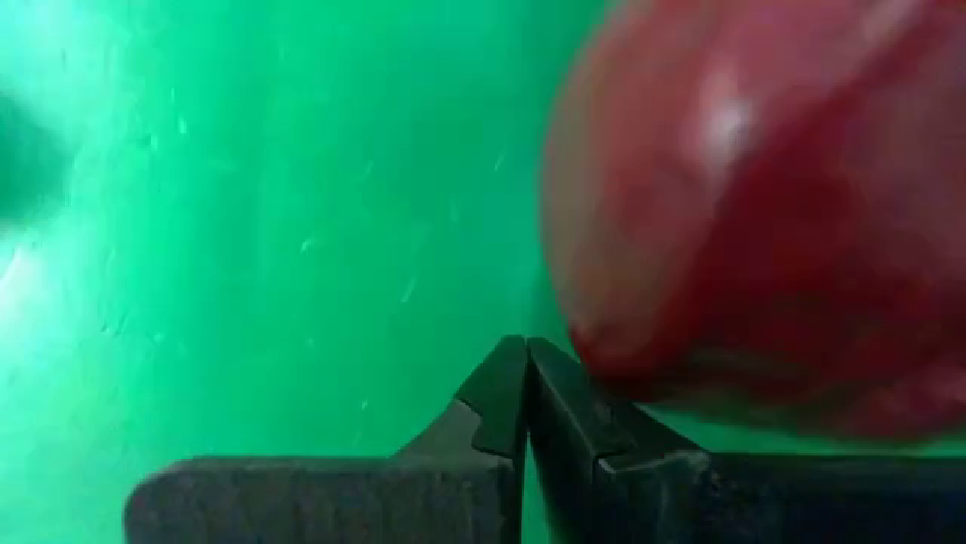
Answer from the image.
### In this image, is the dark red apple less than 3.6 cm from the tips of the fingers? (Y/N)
N

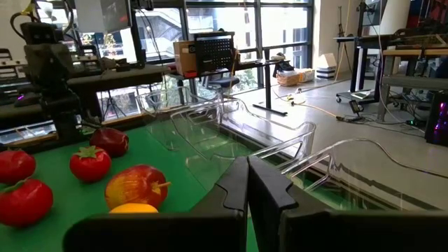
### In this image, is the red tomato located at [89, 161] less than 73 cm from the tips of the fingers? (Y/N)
Y

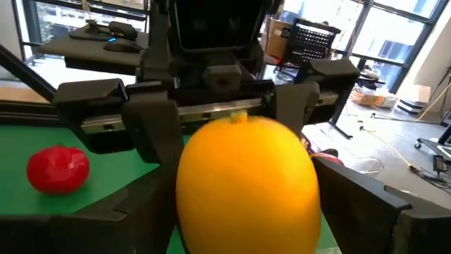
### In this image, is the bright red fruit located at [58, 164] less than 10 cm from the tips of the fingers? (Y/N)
N

